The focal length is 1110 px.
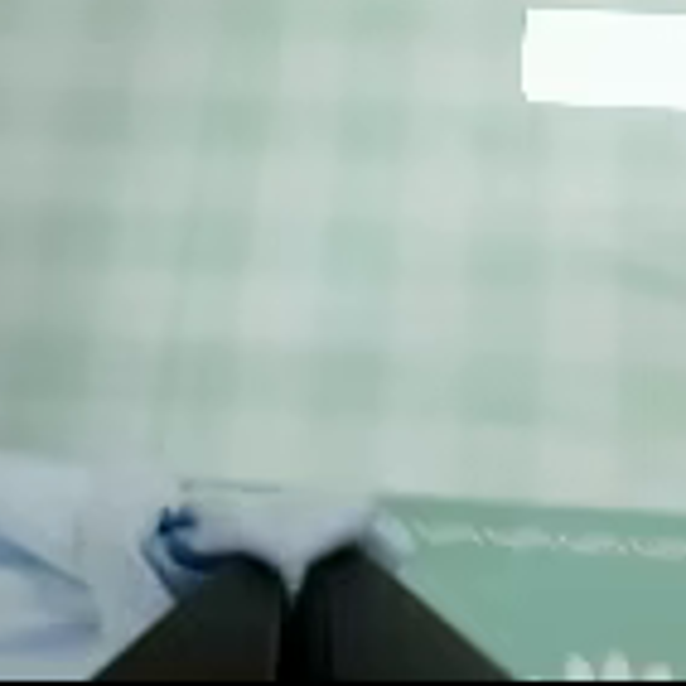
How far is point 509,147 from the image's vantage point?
2.036 ft

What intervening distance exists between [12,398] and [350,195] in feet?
0.691

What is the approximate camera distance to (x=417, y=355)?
576 mm

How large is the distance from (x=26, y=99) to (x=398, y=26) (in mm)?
220

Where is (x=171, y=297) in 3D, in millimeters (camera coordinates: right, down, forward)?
(-91, -24, 584)

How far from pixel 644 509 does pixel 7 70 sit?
0.428 meters

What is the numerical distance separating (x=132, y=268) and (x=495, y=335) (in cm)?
19.5

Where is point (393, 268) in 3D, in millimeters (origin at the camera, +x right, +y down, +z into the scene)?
(27, -40, 593)

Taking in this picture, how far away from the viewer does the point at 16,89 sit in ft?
2.072

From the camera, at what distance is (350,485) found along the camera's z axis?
552mm

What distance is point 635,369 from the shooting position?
1.891ft

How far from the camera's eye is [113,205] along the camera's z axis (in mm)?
603

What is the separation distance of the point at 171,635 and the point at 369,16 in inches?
22.12

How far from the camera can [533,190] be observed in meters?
0.611

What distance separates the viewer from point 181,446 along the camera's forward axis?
0.556m

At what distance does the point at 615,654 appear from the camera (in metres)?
0.528

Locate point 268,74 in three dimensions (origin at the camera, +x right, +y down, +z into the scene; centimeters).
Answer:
(-4.3, -15.5, 63.7)
